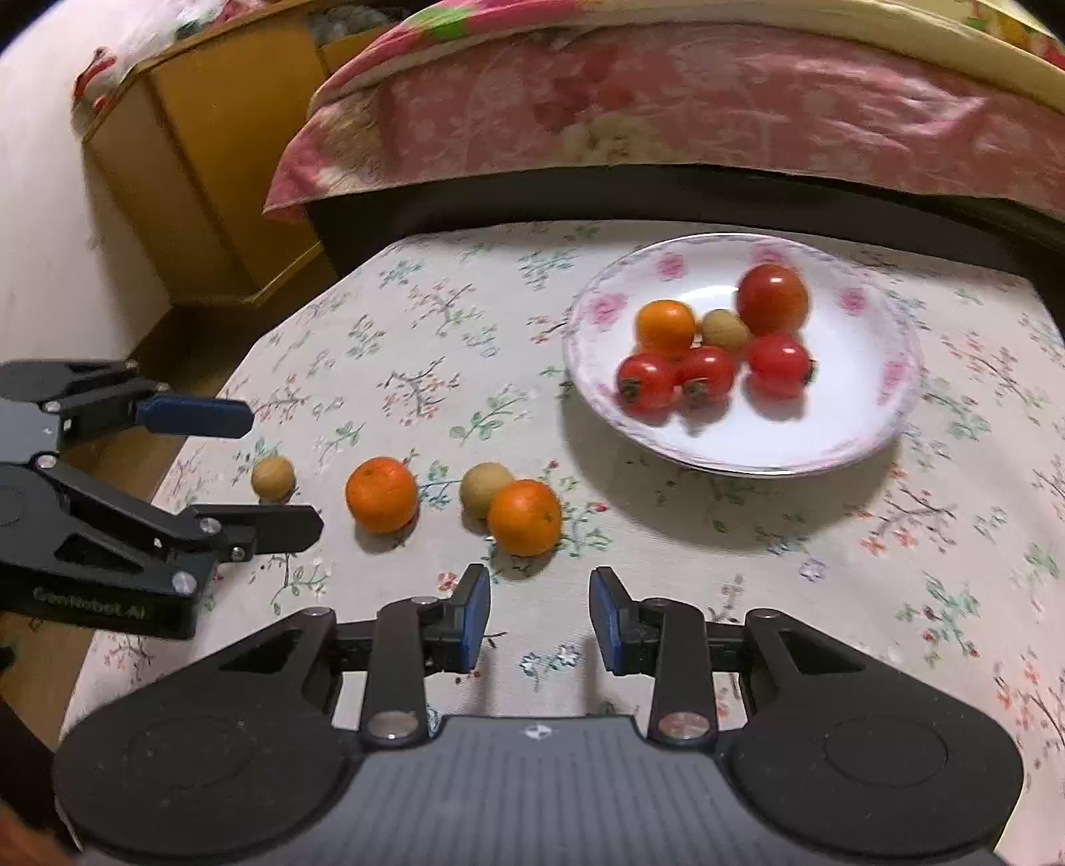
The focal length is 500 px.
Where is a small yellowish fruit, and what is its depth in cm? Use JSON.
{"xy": [486, 479], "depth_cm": 21.5}
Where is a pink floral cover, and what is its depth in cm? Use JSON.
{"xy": [682, 91], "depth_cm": 26.4}
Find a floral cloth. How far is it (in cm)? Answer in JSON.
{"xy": [922, 554], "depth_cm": 16.1}
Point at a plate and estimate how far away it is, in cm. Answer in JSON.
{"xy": [863, 344], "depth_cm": 21.5}
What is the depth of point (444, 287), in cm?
35.9
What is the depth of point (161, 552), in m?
0.112
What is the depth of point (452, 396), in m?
0.280
